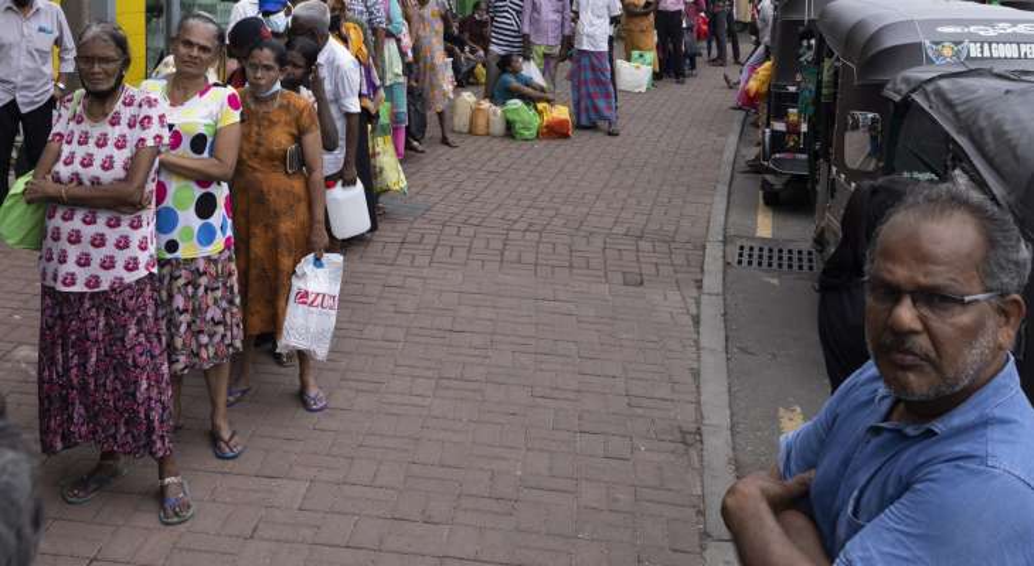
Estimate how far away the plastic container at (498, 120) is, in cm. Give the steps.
Edges: (497, 106), (497, 136)
Actual span ~ 33.8 cm
Apparent span = 136 - 106 = 30 px
Focal length ~ 1220 px
Depth = focal length * actual span / apparent span = 1220 * 33.8 / 30 = 1374.5 cm
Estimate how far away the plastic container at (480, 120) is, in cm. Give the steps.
Edges: (481, 100), (479, 135)
Actual span ~ 40.1 cm
Apparent span = sqrt((481 - 479)**2 + (135 - 100)**2) = 35 px
Depth = focal length * actual span / apparent span = 1220 * 40.1 / 35 = 1397.8 cm
